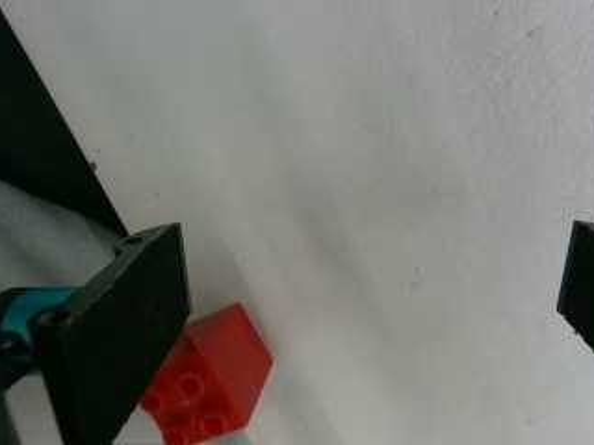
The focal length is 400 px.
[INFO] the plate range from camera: Can't see any plate.
